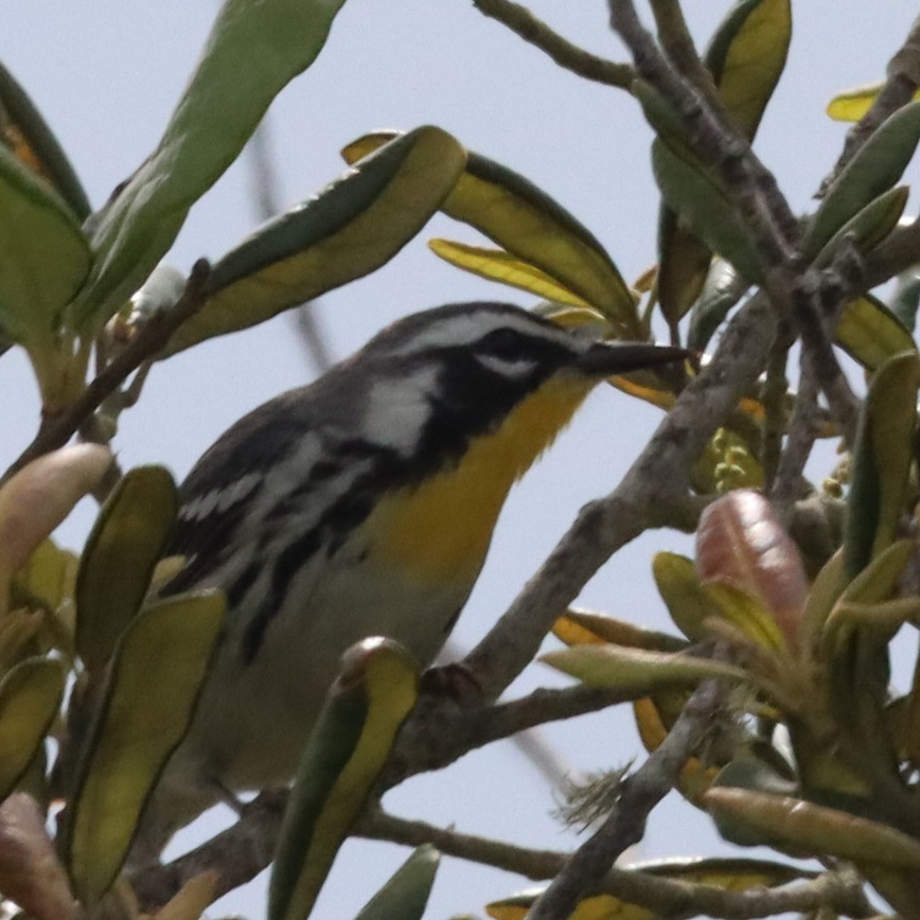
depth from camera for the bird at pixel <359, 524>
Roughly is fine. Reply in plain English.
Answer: In camera coordinates, the bird at pixel <359, 524> has a depth of 0.36 meters.
